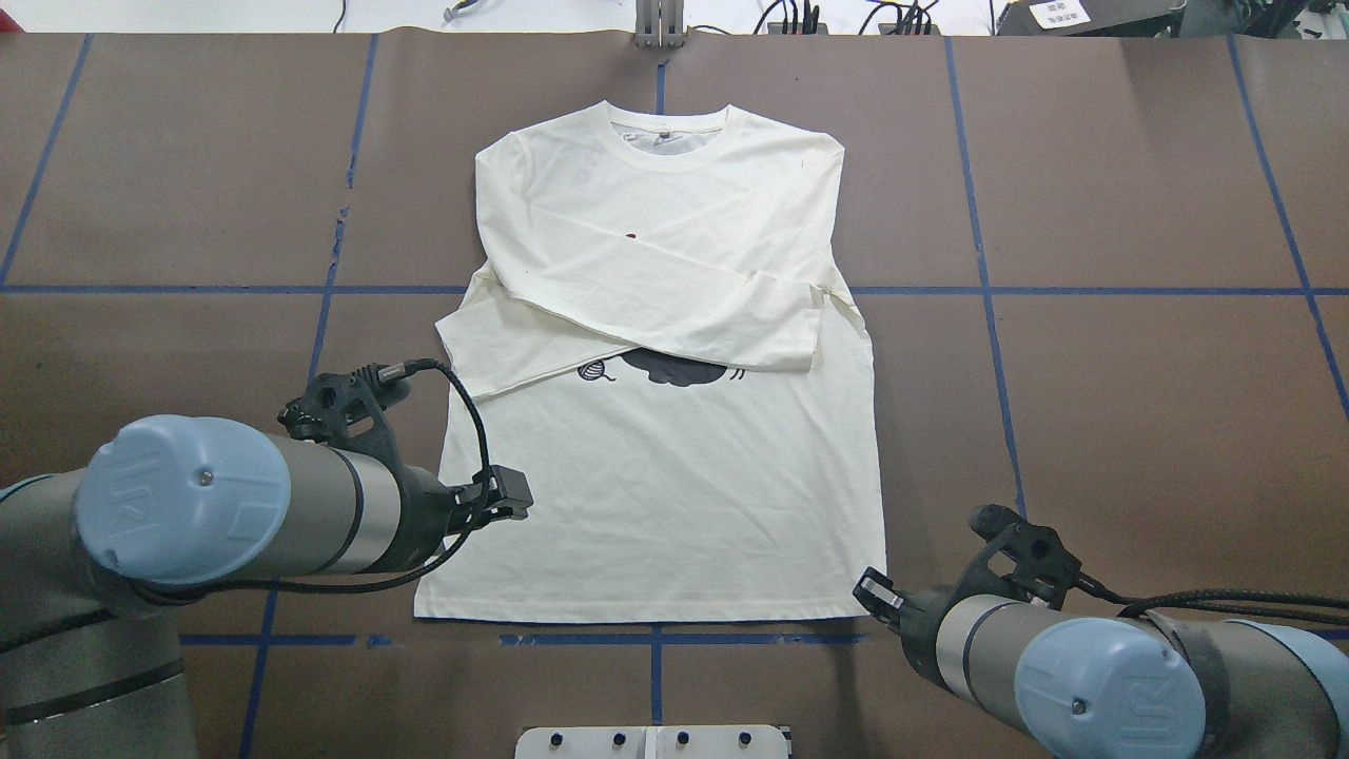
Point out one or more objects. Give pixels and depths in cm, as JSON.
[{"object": "white base plate with bolts", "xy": [715, 741], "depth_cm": 71.0}, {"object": "aluminium frame post", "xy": [659, 23], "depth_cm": 98.9}]
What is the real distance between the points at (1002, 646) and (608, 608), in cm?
43.2
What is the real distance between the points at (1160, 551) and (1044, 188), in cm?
46.4
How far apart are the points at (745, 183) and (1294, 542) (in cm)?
73.7
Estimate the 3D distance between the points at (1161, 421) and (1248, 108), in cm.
50.6
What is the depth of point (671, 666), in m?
0.75
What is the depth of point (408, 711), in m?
0.73
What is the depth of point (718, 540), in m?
0.79
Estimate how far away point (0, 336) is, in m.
0.86
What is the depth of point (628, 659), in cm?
75.0
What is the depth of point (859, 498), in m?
0.76
